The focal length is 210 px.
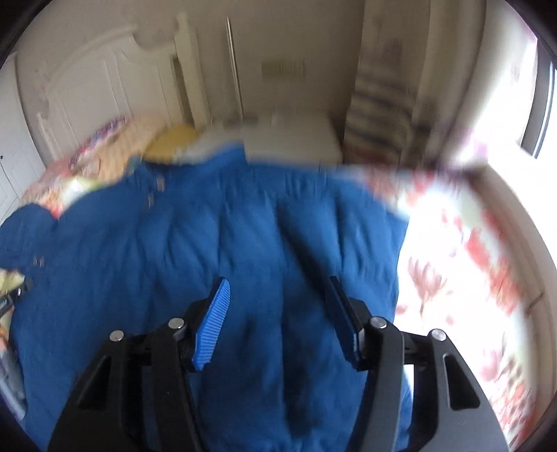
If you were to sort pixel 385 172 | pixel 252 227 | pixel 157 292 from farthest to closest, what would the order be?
pixel 385 172 → pixel 252 227 → pixel 157 292

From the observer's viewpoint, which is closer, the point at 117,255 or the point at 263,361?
the point at 263,361

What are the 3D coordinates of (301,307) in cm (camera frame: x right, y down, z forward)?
(1.4, 4.6, 11.7)

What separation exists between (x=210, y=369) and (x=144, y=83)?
1.11 meters

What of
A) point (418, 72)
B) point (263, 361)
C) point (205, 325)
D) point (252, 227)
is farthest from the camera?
point (418, 72)

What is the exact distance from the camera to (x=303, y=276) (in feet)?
0.43

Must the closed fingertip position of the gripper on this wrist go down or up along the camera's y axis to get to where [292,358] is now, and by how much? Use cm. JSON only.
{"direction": "down", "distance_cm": 3.2}

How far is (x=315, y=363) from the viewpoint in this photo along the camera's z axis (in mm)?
93

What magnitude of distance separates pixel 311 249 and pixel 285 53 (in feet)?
2.79

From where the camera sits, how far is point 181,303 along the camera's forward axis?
12.0 cm

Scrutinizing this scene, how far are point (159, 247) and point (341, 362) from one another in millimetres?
148

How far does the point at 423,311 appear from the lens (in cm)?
13.3

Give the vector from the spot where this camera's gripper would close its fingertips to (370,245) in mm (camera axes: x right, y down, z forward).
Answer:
(61, -25, 3)

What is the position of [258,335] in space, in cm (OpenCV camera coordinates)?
(-1.1, 5.9, 10.7)

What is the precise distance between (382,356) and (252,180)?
0.18 meters

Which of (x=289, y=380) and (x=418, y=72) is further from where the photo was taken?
(x=418, y=72)

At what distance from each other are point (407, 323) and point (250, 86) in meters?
0.92

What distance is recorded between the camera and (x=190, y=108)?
2.547 ft

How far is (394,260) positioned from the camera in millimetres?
128

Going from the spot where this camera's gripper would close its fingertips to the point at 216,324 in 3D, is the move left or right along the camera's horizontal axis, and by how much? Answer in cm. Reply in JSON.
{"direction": "left", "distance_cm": 2.9}

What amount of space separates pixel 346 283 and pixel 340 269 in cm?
1.0

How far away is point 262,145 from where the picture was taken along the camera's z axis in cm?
62.1

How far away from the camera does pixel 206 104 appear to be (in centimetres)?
77.8

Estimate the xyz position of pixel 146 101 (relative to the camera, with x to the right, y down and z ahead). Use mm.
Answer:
(-623, -603, 745)

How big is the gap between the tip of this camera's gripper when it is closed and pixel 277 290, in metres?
0.004

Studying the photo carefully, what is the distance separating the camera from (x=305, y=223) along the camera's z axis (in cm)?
14.8

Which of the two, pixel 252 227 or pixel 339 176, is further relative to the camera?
pixel 339 176
